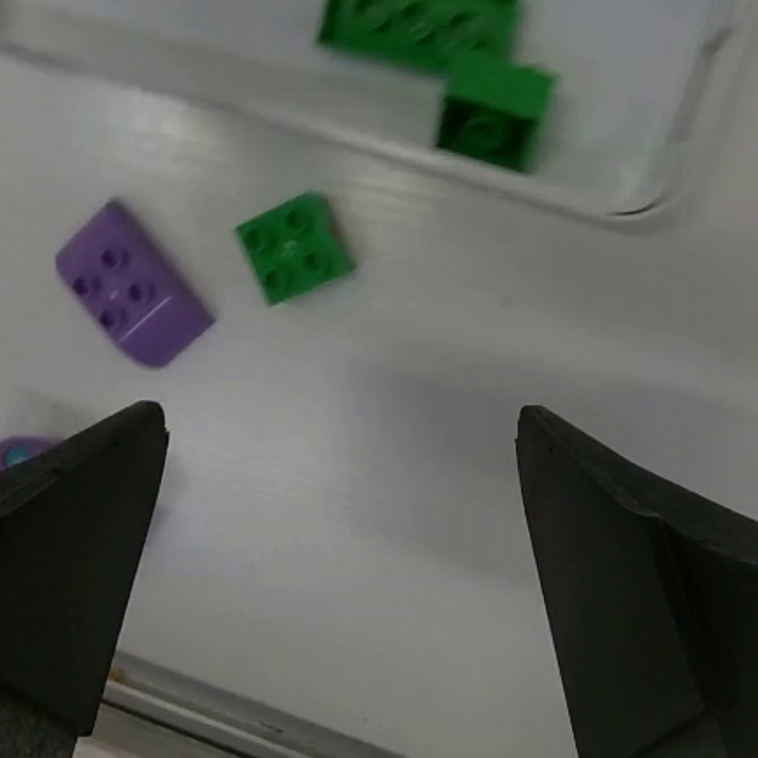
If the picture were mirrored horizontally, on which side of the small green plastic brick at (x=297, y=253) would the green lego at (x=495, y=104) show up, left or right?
left
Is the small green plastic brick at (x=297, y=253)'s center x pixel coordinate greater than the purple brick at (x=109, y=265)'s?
yes
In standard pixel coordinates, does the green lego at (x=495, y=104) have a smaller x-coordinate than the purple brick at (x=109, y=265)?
no
